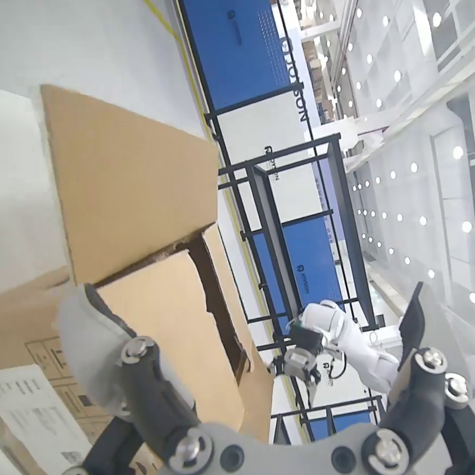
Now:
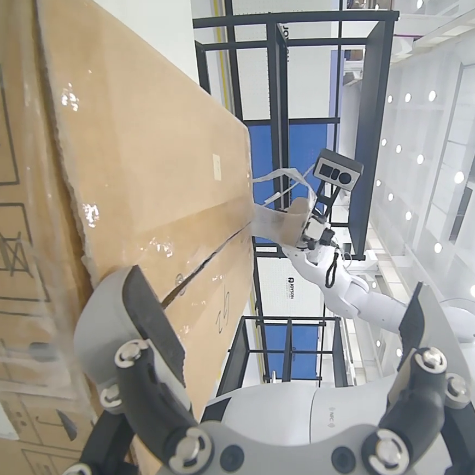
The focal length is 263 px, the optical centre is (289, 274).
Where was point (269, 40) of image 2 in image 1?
[249, 176]
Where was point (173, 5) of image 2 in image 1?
hidden
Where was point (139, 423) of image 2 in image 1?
on the gripper
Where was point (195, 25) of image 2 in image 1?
hidden
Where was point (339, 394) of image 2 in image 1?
hidden
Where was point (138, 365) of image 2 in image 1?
on the gripper
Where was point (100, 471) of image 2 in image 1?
on the gripper
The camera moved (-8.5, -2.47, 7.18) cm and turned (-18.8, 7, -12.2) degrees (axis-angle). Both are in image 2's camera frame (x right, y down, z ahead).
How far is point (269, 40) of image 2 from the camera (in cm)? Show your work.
Match in image 1: (249, 176)
Lens distortion: too large to triangulate
Depth ≈ 73.5 cm
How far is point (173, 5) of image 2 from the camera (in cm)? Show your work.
Match in image 1: hidden, so can't triangulate
Depth ≈ 42.2 cm
